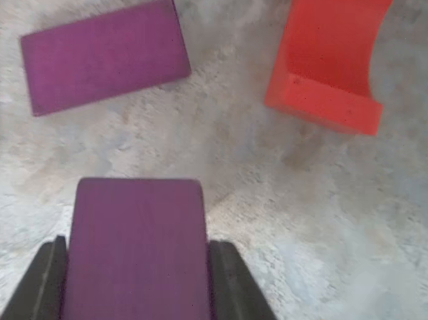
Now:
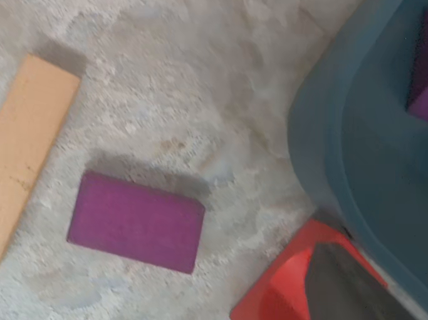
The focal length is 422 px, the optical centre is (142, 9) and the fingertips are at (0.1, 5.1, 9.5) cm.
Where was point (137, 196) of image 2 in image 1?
[90, 26]
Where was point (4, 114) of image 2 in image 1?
out of view
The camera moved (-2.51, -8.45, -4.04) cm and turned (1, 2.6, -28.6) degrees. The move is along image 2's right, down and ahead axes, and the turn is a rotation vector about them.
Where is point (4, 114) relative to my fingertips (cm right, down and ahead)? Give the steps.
Match in image 1: out of view, so can't triangulate
Depth ≈ 19.8 cm
Right of the camera ≈ -6.5 cm
Down from the camera ≈ 4.6 cm
Offset = (right, down, depth) - fingertips = (-6.5, 4.6, 19.8) - (0.1, 5.1, 9.5) = (-6.6, -0.5, 10.3) cm
Between the fingers? no
